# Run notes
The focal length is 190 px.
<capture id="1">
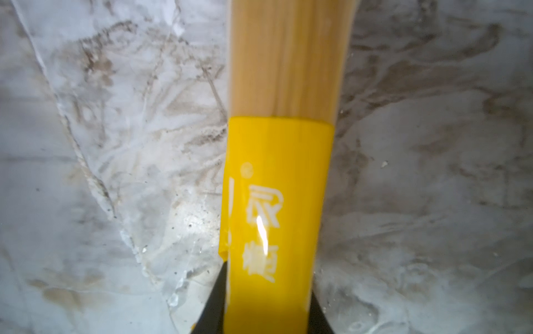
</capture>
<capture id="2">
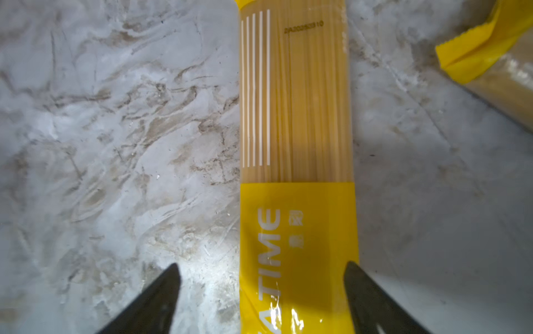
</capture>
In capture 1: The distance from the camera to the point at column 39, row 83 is 120 millimetres.
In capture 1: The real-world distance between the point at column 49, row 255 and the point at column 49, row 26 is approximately 140 millimetres.
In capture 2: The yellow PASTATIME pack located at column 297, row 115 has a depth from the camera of 122 millimetres.
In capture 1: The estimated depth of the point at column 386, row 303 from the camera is 110 millimetres.
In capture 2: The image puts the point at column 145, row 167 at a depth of 178 millimetres.
